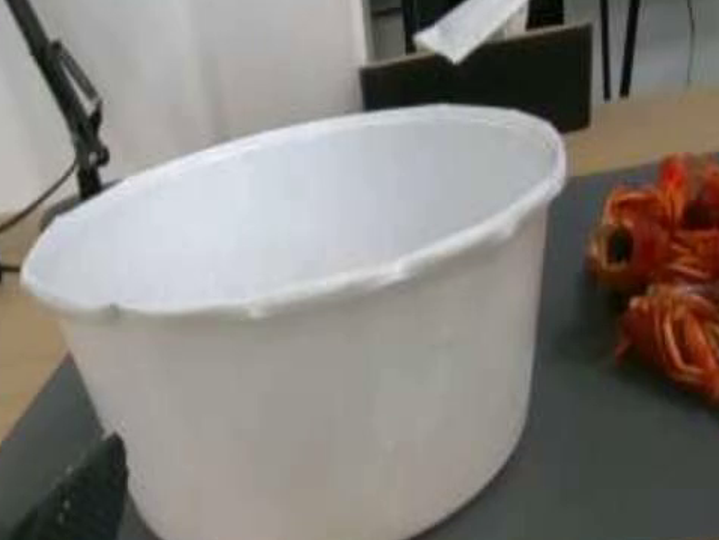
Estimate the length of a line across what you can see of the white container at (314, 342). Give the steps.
Actual size ≈ 16.8 cm
Edges: (100, 414), (541, 267)
Size in the image = sqrt((541 - 100)^2 + (414 - 267)^2) = 465 px
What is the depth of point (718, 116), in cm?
67.7
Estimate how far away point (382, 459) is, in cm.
25.5
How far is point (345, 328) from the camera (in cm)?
23.2
